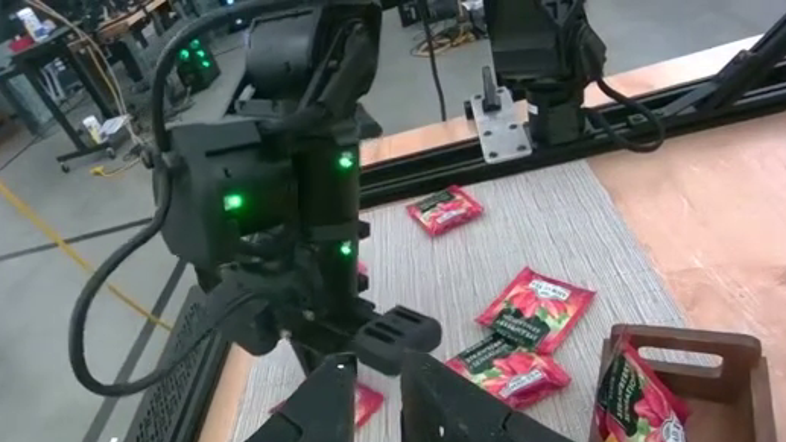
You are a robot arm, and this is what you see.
To center the red tea sachet at (x=520, y=374) on the tool axis, the gripper moves 5.1 inches to the right and 5.1 inches down.
The gripper's remaining advance to be level with the red tea sachet at (x=520, y=374) is 8.4 inches.
Relative to the jaws, the side-to-side position of the brown wooden tray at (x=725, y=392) is 8.9 inches to the right.
